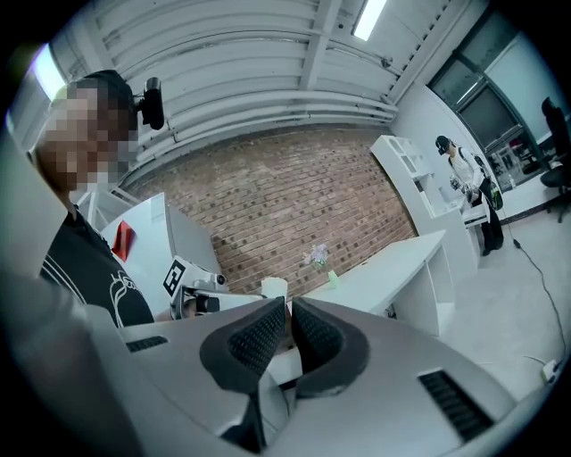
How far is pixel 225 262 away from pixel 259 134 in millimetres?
1544

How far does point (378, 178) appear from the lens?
5.124ft

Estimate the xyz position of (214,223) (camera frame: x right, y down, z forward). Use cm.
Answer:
(-65.0, -2.7, 113.4)

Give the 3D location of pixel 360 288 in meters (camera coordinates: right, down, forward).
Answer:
(0.447, 0.374, 0.707)

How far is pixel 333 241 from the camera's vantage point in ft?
4.057

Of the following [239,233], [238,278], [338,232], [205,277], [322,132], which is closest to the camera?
[205,277]

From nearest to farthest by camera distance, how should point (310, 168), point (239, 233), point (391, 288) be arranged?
point (391, 288) → point (239, 233) → point (310, 168)

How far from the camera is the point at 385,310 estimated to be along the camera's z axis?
38.78 inches

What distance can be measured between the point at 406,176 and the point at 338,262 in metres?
1.396

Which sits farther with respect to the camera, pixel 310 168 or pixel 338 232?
pixel 310 168

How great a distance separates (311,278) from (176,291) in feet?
3.600

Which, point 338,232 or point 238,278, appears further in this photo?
point 338,232

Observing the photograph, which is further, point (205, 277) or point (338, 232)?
point (338, 232)

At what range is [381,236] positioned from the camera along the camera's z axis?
1.329 m

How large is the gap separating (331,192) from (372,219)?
56.5cm

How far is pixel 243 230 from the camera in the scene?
1.152 m

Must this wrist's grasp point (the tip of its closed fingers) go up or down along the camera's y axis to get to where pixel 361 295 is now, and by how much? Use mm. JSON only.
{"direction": "down", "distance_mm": 322}

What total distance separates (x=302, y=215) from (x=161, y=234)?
1073mm

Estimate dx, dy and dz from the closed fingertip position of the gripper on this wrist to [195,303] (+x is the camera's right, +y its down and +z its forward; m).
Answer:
(-0.134, 0.068, 0.063)

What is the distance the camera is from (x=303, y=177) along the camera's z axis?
137.7 cm

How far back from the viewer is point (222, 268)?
1047mm

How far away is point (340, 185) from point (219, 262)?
1.457 m

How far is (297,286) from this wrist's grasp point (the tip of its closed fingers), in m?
1.091

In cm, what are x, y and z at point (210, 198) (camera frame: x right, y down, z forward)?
(-73.9, -27.1, 118.8)

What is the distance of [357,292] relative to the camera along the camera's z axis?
2.254 feet

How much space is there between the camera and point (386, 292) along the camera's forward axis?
52.4cm

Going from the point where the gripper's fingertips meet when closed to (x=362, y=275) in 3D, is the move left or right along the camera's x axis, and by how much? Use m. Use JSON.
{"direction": "right", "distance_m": 0.576}
